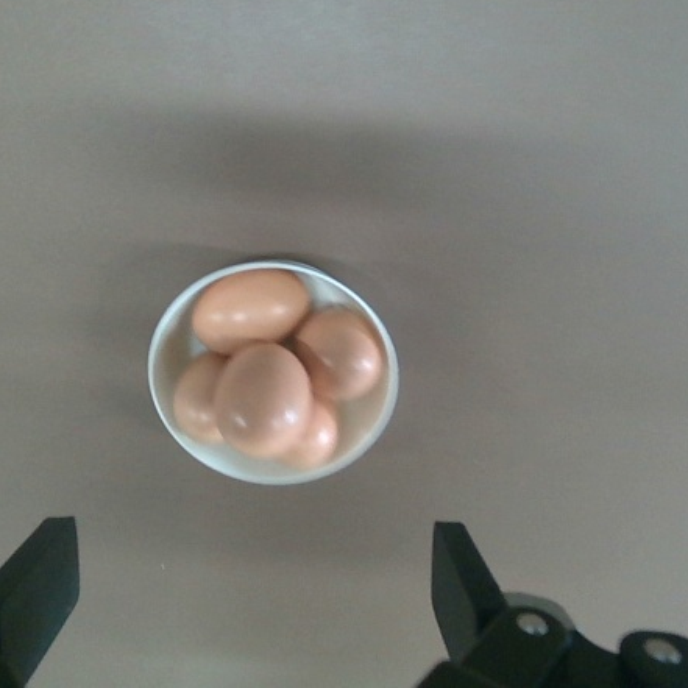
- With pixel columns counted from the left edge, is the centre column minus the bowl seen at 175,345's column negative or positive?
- positive
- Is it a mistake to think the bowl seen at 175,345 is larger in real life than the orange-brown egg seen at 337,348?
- no
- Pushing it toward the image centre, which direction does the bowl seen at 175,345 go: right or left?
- right
